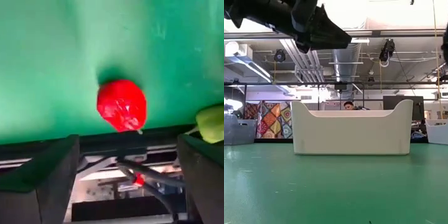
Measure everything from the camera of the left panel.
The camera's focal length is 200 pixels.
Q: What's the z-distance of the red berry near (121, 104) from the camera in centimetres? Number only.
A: 13.0
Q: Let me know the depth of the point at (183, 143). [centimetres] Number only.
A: 10.1
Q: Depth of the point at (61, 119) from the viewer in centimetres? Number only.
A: 18.0
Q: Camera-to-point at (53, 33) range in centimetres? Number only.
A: 11.1
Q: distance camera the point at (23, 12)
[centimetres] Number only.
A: 10.0
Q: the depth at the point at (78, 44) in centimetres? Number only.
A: 11.7
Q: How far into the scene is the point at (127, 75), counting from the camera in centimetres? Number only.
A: 13.8
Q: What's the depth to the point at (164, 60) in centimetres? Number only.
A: 12.8
